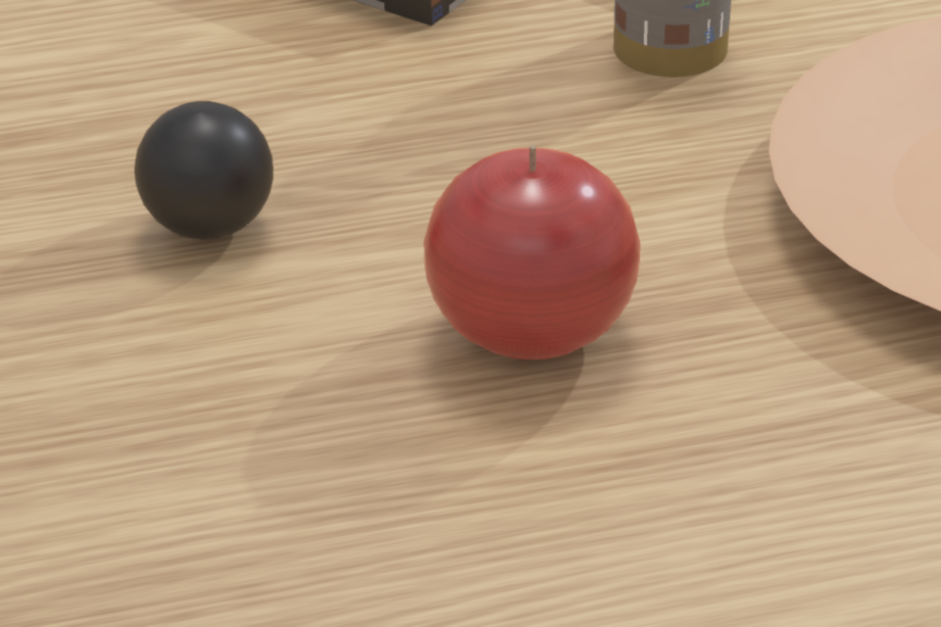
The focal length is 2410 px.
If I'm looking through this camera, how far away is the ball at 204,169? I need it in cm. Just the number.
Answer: 95.9
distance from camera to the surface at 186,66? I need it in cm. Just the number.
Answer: 110.9
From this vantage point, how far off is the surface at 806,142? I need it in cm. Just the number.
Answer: 102.0
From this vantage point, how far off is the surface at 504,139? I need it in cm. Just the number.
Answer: 105.7
